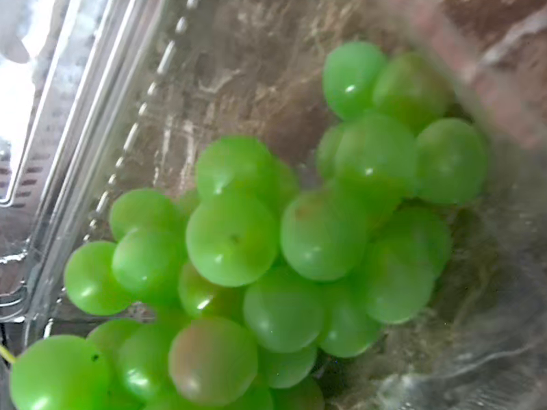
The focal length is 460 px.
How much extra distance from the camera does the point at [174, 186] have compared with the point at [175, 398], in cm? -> 11.5 centimetres.
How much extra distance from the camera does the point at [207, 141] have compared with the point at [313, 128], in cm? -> 4.4 centimetres.
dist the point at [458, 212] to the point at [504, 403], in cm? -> Roughly 4.7 centimetres in a straight line.
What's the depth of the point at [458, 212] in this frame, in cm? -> The point at [458, 212] sits about 11.7 centimetres away.
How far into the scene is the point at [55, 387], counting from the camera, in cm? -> 10.9 centimetres from the camera.
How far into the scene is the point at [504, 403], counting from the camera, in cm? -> Approximately 10.1 centimetres.
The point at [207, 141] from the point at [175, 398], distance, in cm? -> Looks like 11.7 centimetres.
